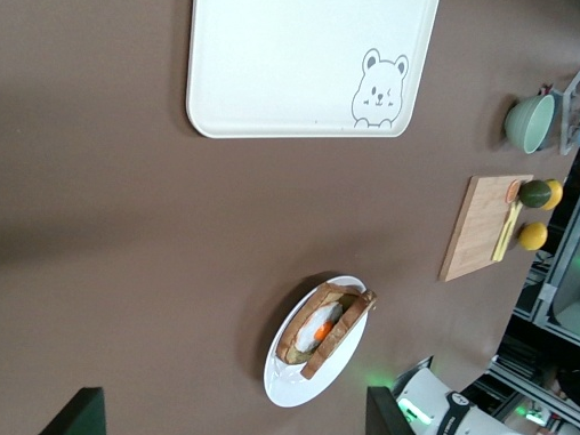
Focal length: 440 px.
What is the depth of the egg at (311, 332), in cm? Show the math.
Physical span ≈ 8.6 cm
Endpoints: (298, 350), (336, 303)
Span in pixels = √((336 − 298)² + (350 − 303)²) = 60 px
Distance from the camera = focal length × physical span / span in pixels = 440 × 8.6 / 60 = 63.1 cm
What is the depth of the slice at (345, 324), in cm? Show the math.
Physical span ≈ 15.6 cm
Endpoints: (302, 375), (373, 292)
Span in pixels = √((373 − 302)² + (375 − 292)²) = 109 px
Distance from the camera = focal length × physical span / span in pixels = 440 × 15.6 / 109 = 63.0 cm
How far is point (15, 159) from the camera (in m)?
0.34
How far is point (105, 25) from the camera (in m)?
0.34
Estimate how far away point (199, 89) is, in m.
0.42
